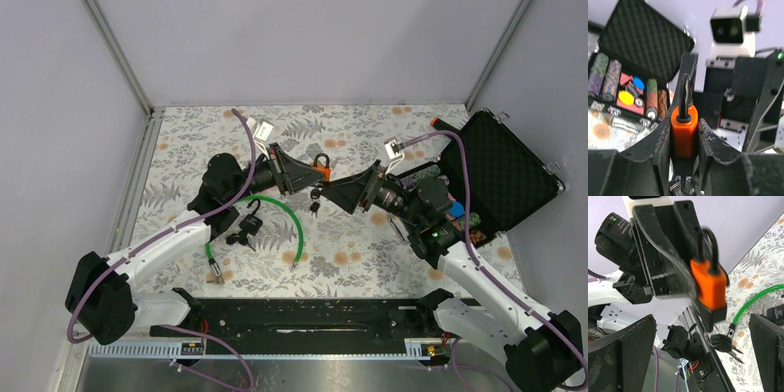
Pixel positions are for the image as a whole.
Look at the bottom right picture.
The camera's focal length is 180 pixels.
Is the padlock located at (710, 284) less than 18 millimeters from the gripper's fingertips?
no
